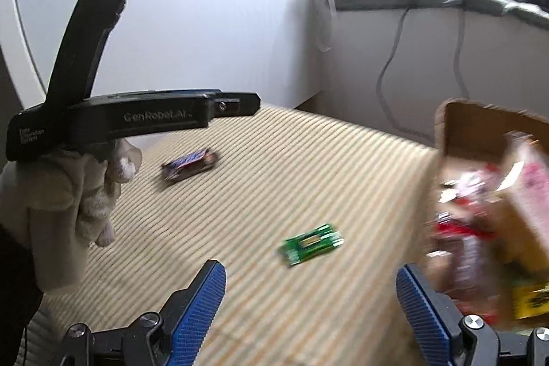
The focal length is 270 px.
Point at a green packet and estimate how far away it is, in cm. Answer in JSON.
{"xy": [311, 244], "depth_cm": 22.5}
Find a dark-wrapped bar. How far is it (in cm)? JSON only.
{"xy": [190, 164], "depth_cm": 31.8}
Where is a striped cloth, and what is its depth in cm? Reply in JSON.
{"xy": [307, 357], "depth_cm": 16.1}
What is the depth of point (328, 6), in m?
0.55
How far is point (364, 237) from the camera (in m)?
0.23
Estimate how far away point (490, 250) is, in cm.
16.4
